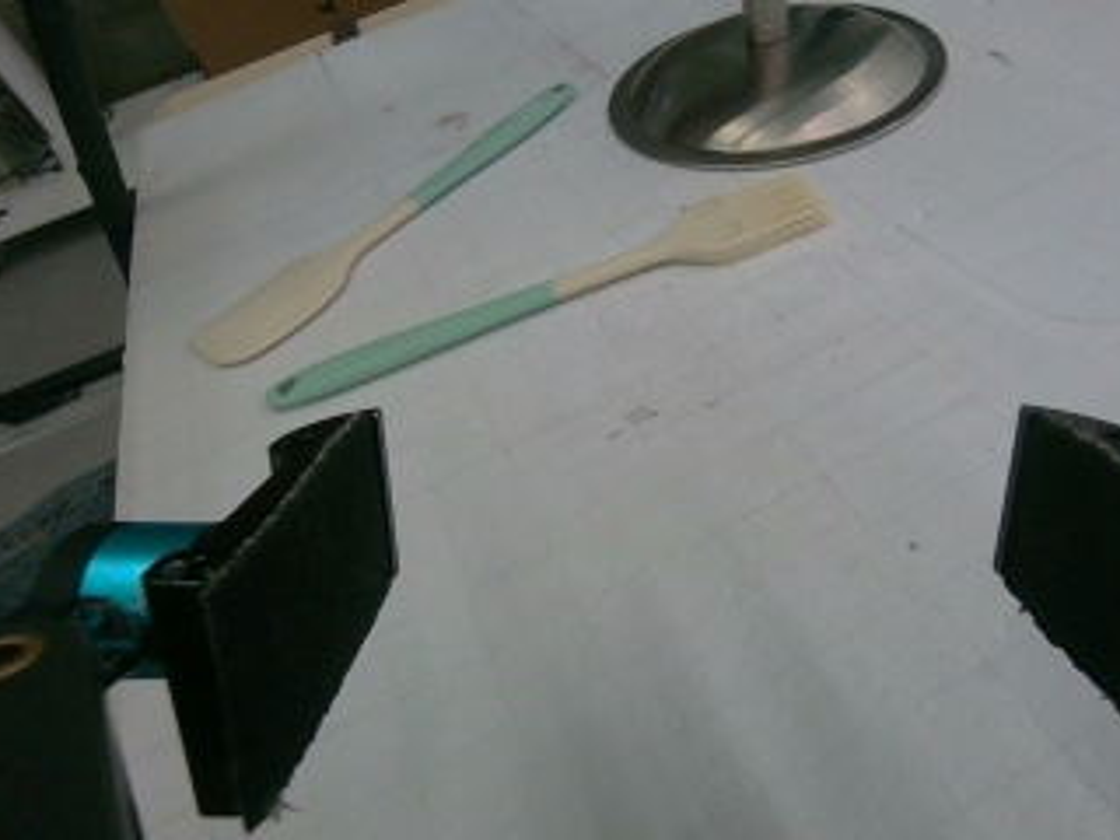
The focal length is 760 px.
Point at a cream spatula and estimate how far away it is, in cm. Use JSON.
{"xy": [747, 218], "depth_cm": 26.5}
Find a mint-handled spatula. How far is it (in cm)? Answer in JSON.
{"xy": [278, 306], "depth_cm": 30.5}
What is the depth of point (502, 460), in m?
0.225
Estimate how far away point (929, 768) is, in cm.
14.7
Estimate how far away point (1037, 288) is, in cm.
22.4
